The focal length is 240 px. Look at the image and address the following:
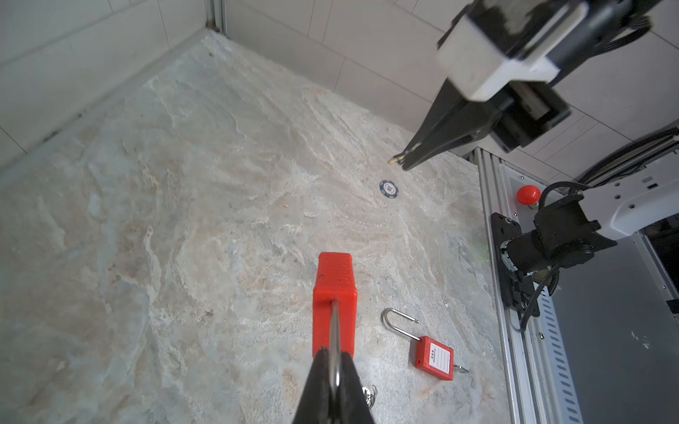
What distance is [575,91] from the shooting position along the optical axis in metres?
0.508

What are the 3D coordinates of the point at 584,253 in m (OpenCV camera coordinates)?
(0.392, 0.040, 0.359)

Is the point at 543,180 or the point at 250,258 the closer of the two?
the point at 250,258

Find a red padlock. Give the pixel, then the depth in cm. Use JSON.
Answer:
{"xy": [434, 358], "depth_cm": 32.0}

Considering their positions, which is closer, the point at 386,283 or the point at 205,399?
the point at 205,399

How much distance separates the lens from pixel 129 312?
26.1cm

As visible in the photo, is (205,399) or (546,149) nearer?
(205,399)

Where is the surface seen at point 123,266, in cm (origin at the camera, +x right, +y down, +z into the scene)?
(-24.0, 4.5, 28.0)

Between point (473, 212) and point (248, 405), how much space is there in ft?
1.736

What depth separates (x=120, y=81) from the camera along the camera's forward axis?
16.16 inches

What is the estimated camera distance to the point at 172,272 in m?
0.292

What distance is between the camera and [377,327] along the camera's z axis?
1.110 ft

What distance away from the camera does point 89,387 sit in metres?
0.225

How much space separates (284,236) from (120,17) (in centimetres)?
41.7

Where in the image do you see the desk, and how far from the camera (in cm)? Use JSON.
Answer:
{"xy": [184, 219], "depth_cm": 32.5}

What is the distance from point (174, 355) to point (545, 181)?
3.050ft

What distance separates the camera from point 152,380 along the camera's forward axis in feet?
0.791

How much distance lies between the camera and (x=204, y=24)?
555mm

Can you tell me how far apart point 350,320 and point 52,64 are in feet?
1.612
